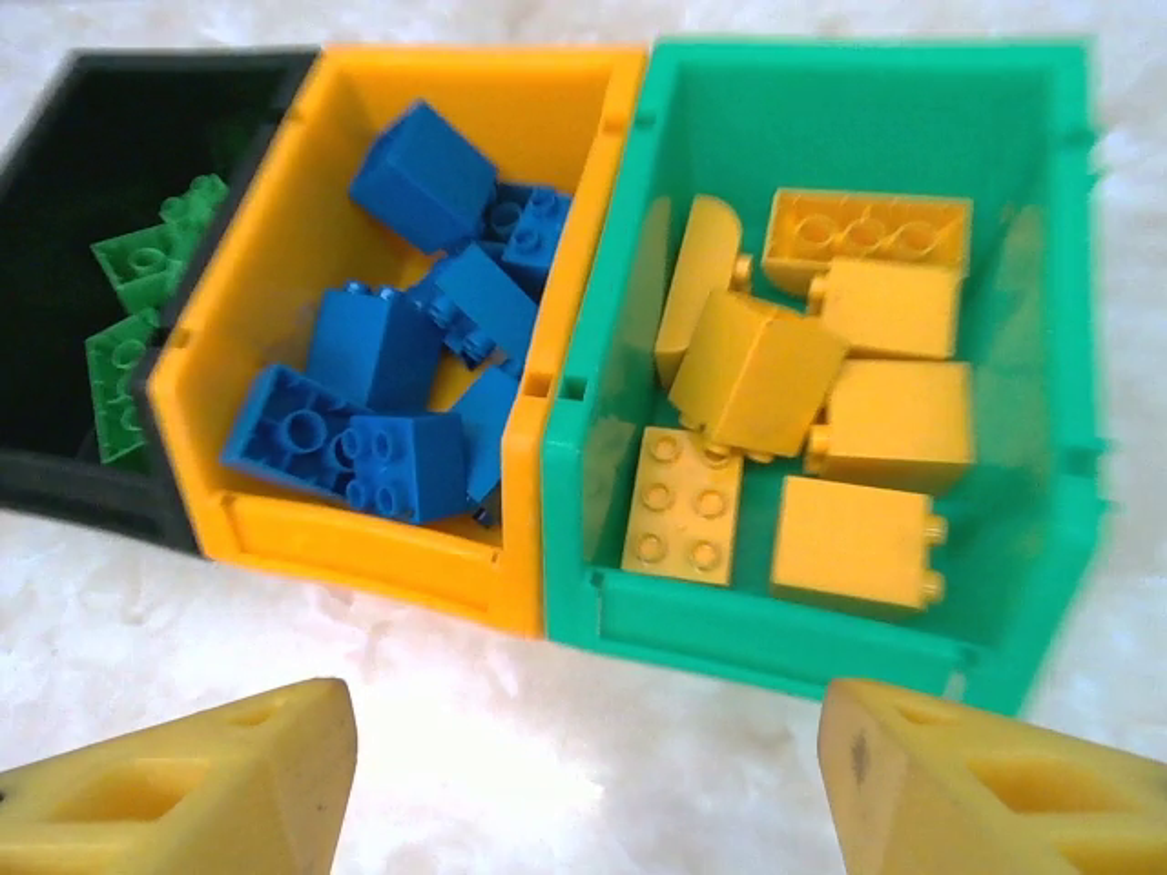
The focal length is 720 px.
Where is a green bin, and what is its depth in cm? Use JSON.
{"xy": [739, 119], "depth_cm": 23.0}
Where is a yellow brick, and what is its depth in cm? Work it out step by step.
Position in the image: (898, 429)
Edge pixels: (822, 423), (970, 430)
Apparent span = √((970 - 822)² + (430 - 423)²) = 148 px
Physical span ≈ 4.1 cm
Distance from the camera = focal length · physical span / apparent span = 720 · 4.1 / 148 = 19.9 cm
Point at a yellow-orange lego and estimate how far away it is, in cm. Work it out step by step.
Position in the image: (682, 518)
Edge pixels: (633, 497), (738, 513)
Apparent span = √((738 - 633)² + (513 - 497)²) = 106 px
Physical span ≈ 3.2 cm
Distance from the camera = focal length · physical span / apparent span = 720 · 3.2 / 106 = 21.7 cm
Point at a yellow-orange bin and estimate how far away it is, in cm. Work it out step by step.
Position in the image: (544, 110)
Edge pixels: (332, 580), (428, 49)
Apparent span = √((428 - 332)² + (580 - 49)²) = 540 px
Physical span ≈ 18.1 cm
Distance from the camera = focal length · physical span / apparent span = 720 · 18.1 / 540 = 24.1 cm
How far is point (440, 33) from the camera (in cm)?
37.2
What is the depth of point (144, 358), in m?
0.214
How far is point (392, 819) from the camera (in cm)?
22.5
